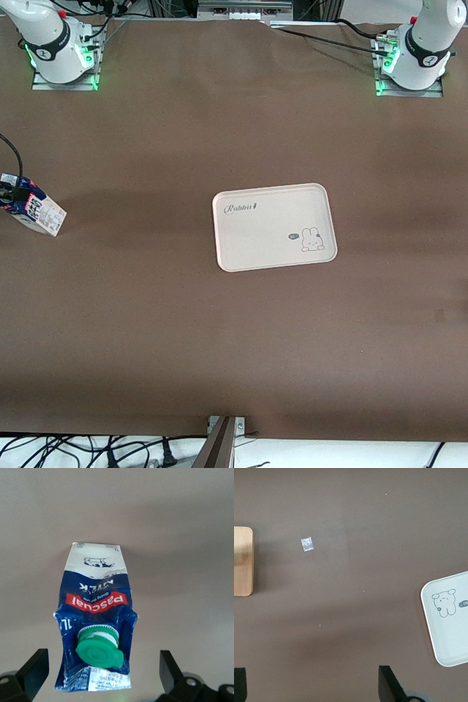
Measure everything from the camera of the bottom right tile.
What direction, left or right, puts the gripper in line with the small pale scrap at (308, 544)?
left
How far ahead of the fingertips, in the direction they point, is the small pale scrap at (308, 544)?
14.9 in
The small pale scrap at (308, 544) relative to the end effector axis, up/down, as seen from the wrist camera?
5.1 in up
